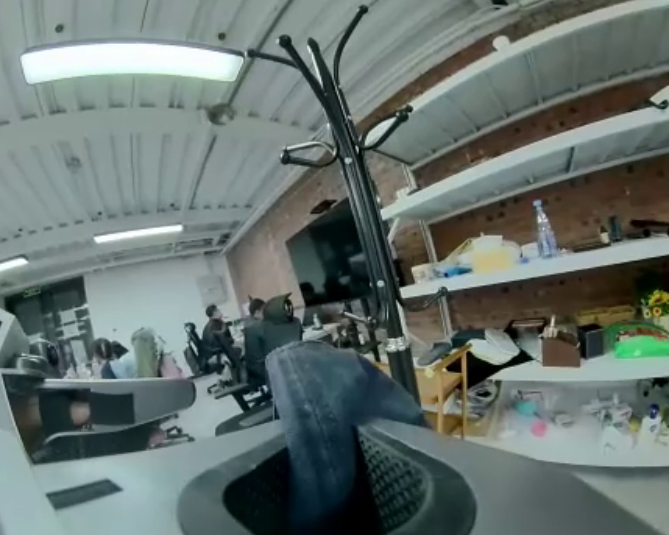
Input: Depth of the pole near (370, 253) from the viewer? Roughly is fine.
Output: 44 cm
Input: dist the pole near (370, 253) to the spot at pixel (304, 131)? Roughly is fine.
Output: 239 cm
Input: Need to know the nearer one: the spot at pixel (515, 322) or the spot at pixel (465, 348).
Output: the spot at pixel (465, 348)
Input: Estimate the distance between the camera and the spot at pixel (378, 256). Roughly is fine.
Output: 44 cm
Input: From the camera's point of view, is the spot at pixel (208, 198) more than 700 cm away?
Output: no
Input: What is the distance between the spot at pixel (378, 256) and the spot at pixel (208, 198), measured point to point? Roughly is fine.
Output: 346 cm
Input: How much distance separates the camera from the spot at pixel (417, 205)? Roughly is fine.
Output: 107 cm
